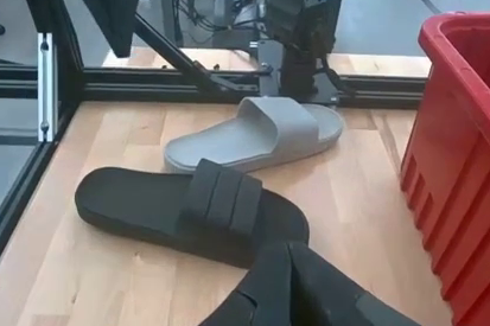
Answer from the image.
### Which has the larger depth value, the smooth grey slide @ x=280, y=130 or the black slide @ x=205, y=212?
smooth grey slide

### Need to know how long the black slide @ x=205, y=212 is before moving on. Answer in cm. Number only.
26.6

### Looking at the picture, what's the actual width of the black slide @ x=205, y=212 (cm)? Number only.
10.1

